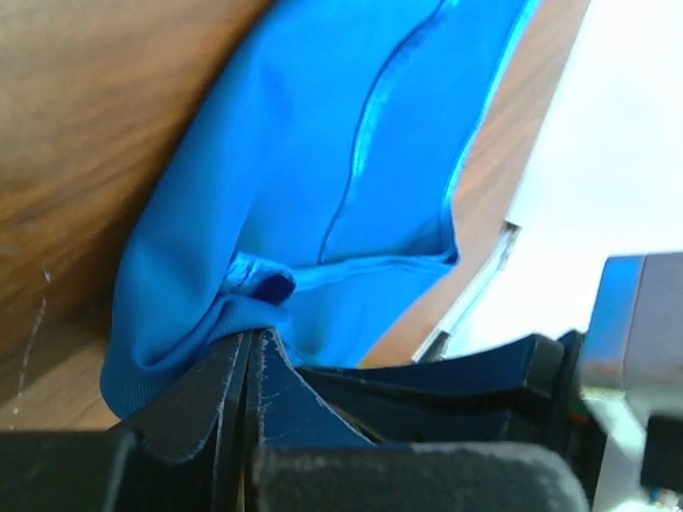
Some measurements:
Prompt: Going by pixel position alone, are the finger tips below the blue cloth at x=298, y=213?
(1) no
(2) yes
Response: 2

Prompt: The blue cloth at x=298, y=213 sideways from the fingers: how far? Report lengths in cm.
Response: 1.4 centimetres to the right

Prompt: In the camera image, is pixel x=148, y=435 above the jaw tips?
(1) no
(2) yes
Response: 1

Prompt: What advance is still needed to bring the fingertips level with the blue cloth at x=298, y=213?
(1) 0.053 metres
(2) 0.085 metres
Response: 1

